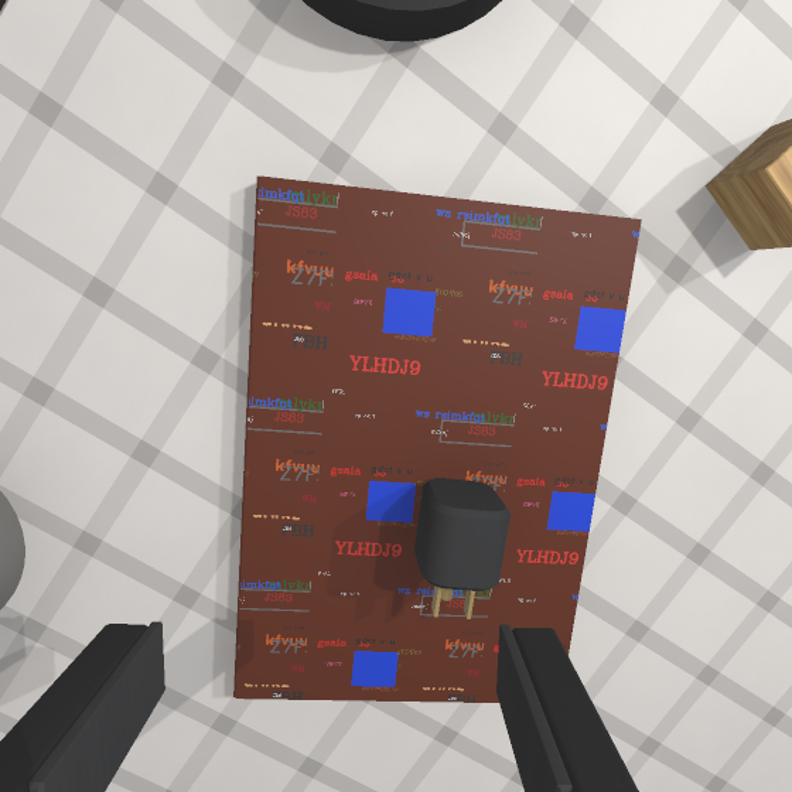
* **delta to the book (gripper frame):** right 1.8 cm / up 3.2 cm / forward 11.9 cm
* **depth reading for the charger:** 19.6 cm
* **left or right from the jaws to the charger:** right
